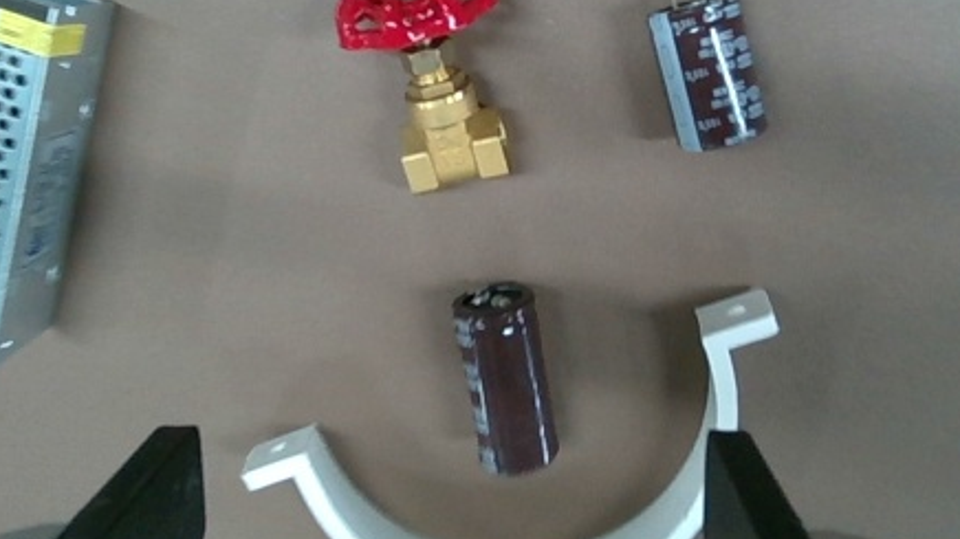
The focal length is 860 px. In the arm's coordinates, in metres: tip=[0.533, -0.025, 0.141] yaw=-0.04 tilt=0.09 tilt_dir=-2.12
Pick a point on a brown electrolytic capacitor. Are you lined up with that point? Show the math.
Brown electrolytic capacitor: pixel (496, 322)
Going straight down, the gripper lands at: (496, 256)
Gap right in the image ≈ 0.001 m
Gap up in the image ≈ -0.017 m
Image right, in the arm's axes = (cos(yaw), sin(yaw)) = (cos(-0.04), sin(-0.04)) = (0.999, -0.040)
Image up, in the arm's axes = (-sin(yaw), cos(yaw)) = (0.040, 0.999)
Move = gap right × image right + gap up × image up = 0.001 × (0.999, -0.040) + (-0.017) × (0.040, 0.999) = (0.000, -0.017) m
Target = tip + move = (0.533, -0.025) + (0.000, -0.017) = (0.533, -0.042) m
Length of the move = √(0.000² + (-0.017)²) = 0.017 m
Lined up (within 0.02 m)? 0.017 < 0.02, so yes
